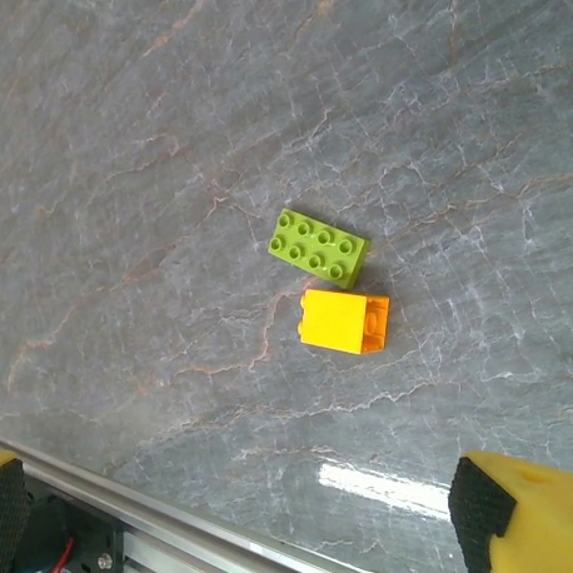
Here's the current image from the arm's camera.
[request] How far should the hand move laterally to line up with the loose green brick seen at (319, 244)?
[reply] 5.1 centimetres to the right.
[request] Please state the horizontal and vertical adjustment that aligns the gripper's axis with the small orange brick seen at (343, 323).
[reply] 5.9 centimetres to the right and 6.2 centimetres down.
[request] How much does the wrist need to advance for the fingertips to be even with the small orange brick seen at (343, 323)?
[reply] 16.5 centimetres.
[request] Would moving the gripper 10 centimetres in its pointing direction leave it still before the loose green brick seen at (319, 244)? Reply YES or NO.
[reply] YES.
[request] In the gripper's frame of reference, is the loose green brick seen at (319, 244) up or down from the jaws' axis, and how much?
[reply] 3.5 centimetres down.
